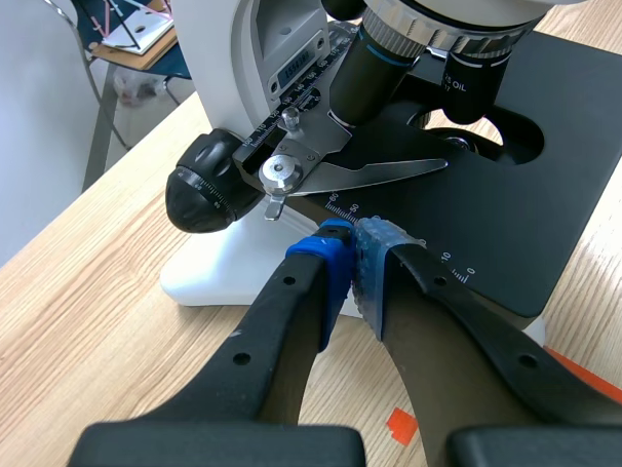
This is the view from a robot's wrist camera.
the point at <444, 53> depth: 19.1 cm
the stage clip z distance from camera: 16.6 cm
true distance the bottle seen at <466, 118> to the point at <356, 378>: no bottle in view
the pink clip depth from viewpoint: not found
the point at <170, 216> camera distance: 24.3 cm
